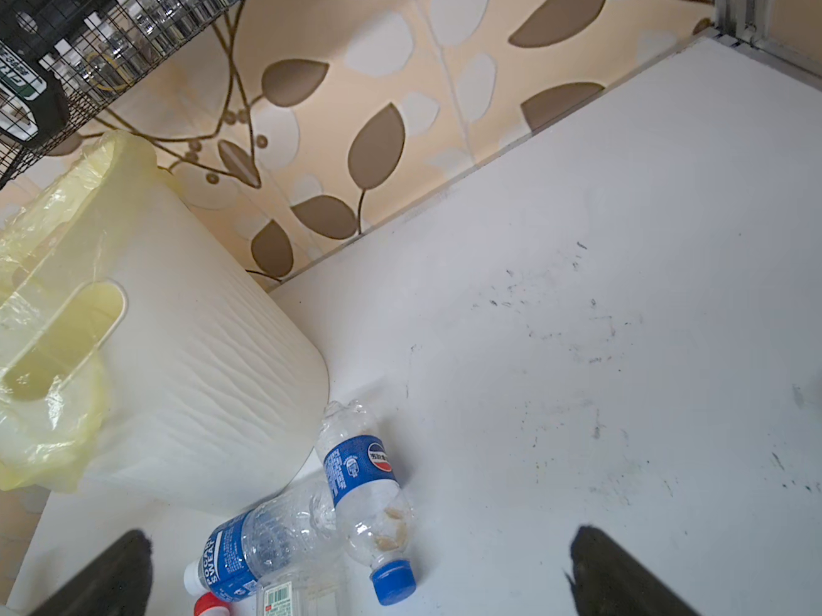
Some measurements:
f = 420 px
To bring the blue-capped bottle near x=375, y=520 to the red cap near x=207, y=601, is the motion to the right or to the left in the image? left
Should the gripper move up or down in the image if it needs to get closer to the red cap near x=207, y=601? down
